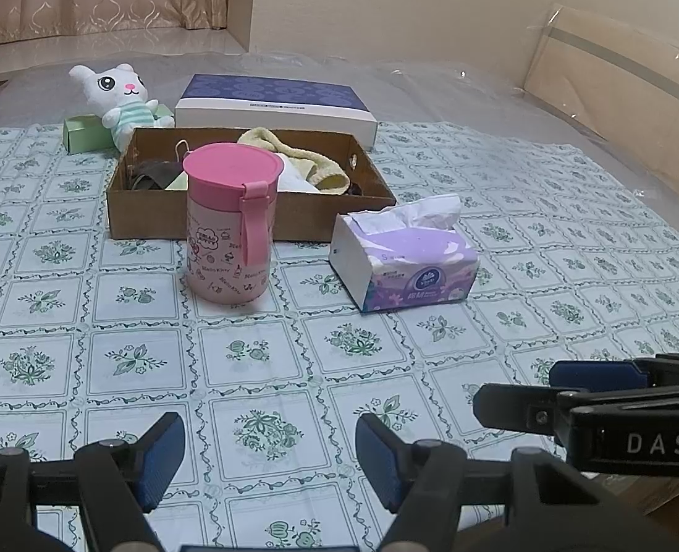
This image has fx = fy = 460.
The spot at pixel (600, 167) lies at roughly 46 inches from the camera.
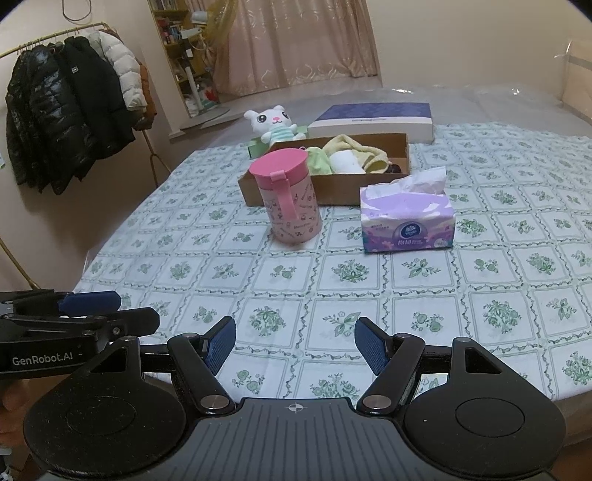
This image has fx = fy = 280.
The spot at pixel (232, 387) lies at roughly 12 inches from the camera.
